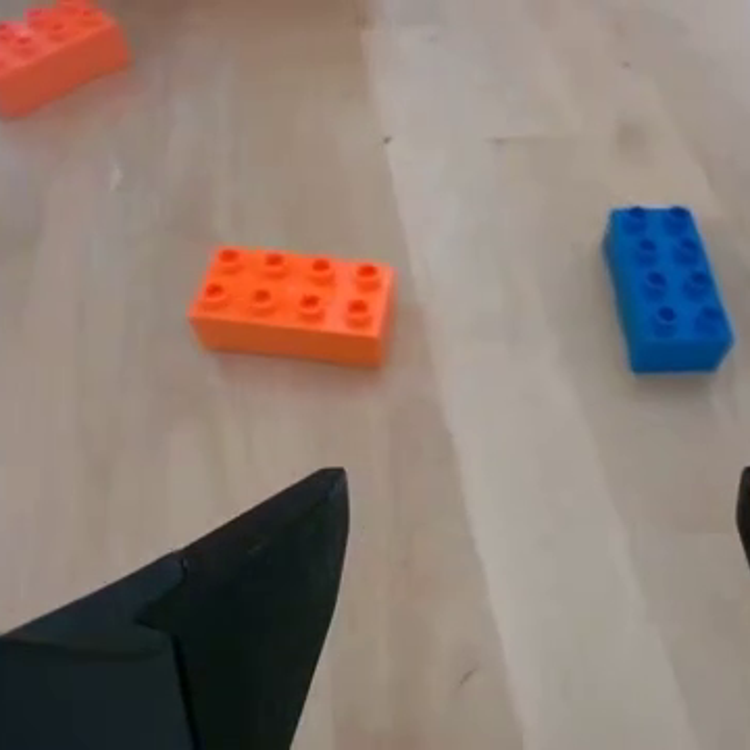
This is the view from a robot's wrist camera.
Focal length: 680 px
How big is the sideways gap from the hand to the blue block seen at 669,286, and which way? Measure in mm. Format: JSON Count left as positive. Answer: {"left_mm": -57}
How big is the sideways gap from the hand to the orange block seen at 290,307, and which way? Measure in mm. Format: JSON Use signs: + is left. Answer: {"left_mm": 73}
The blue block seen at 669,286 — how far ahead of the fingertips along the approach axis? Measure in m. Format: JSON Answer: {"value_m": 0.140}
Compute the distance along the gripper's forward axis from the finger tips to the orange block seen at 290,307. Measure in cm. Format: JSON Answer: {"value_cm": 12.3}
